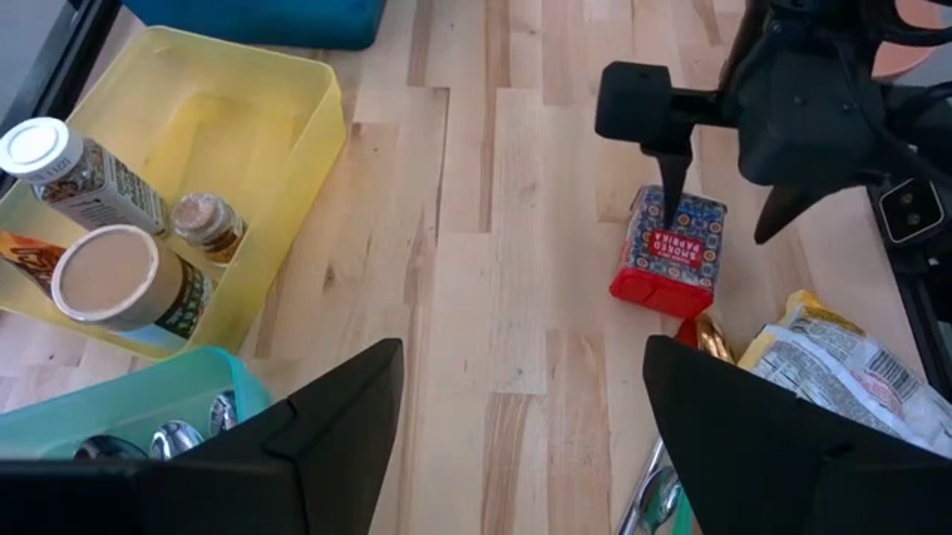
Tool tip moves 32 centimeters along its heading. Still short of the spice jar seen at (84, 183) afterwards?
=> No.
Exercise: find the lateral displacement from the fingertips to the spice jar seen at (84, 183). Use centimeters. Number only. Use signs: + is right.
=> -28.0
